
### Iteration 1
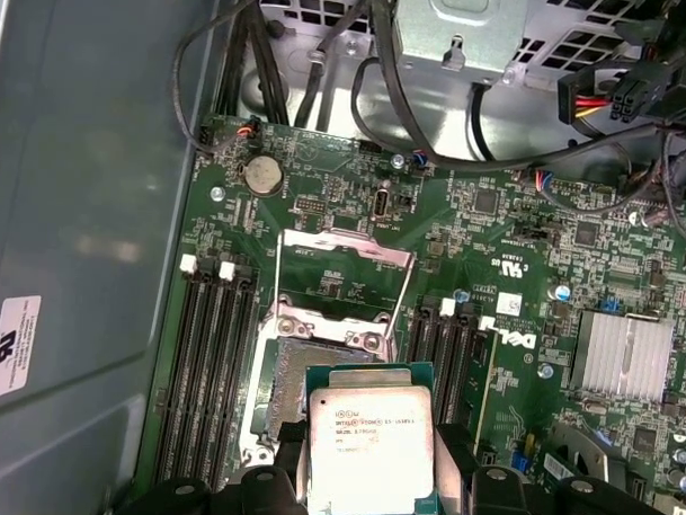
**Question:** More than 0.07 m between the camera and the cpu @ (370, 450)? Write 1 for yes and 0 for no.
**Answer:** 1


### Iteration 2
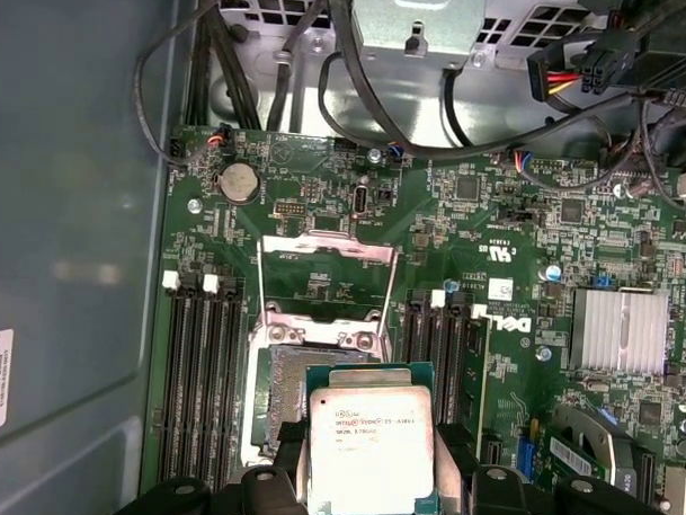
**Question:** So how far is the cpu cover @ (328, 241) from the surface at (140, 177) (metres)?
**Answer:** 0.10 m

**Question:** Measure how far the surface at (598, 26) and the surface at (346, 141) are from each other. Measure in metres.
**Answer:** 0.14 m

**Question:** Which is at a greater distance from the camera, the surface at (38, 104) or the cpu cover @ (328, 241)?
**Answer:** the cpu cover @ (328, 241)

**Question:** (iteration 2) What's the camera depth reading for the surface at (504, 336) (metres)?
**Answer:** 0.24 m

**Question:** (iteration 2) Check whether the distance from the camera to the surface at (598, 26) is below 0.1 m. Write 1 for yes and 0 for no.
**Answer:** 0

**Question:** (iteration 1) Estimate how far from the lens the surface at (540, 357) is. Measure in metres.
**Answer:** 0.24 m

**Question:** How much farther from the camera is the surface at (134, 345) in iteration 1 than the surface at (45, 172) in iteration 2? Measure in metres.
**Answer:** 0.07 m

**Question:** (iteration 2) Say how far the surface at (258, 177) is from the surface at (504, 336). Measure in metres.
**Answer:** 0.16 m

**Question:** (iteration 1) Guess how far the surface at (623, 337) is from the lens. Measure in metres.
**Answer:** 0.23 m

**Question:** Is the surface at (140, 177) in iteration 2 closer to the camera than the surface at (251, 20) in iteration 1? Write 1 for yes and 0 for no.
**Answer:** 1

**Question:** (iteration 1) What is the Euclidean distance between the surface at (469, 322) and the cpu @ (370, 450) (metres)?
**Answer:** 0.11 m

